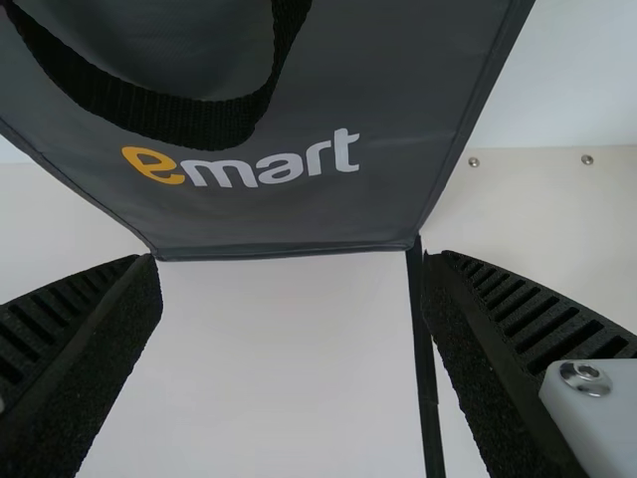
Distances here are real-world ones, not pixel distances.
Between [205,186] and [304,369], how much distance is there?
0.219 m

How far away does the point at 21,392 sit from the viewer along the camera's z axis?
0.214 ft

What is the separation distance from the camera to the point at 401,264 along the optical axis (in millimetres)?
436

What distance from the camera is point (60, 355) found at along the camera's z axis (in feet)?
0.242

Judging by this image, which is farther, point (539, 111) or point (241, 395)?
point (539, 111)

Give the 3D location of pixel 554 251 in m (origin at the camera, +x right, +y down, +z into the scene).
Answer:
(0.265, 0.015, 0.436)

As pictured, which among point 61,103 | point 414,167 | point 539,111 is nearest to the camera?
point 61,103

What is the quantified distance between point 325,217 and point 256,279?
133 millimetres

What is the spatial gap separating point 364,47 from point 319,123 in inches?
2.06

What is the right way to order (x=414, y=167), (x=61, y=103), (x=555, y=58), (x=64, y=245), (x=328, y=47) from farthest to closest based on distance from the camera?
(x=64, y=245) > (x=555, y=58) > (x=414, y=167) > (x=61, y=103) > (x=328, y=47)

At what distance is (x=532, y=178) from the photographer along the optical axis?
0.472 meters

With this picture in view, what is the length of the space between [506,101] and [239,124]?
34.4 cm

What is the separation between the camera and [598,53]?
35.5cm

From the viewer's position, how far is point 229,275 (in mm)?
438

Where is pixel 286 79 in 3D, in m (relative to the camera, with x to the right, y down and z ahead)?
(-0.016, -0.077, 0.189)

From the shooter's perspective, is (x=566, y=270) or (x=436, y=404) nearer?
(x=436, y=404)

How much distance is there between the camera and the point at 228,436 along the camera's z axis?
37.6 cm

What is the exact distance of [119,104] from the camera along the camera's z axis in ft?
0.549

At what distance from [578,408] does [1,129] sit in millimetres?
302

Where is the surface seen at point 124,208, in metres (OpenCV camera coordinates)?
(-0.163, -0.025, 0.326)

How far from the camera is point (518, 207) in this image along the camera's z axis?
0.458 meters

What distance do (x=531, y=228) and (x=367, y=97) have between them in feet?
1.085

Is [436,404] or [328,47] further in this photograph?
[436,404]
